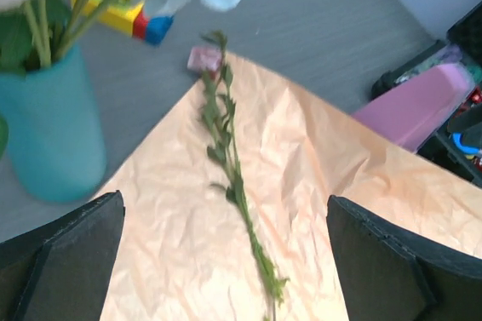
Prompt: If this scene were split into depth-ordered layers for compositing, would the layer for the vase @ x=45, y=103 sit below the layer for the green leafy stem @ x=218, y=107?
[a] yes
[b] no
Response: b

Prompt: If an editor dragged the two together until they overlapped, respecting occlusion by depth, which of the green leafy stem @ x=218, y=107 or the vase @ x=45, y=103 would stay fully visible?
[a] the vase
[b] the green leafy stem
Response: a

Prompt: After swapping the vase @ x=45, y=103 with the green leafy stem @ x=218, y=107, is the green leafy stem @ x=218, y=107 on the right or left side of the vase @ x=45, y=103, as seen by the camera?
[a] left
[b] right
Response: a

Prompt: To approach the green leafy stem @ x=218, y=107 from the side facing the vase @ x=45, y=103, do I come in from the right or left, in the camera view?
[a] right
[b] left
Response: b

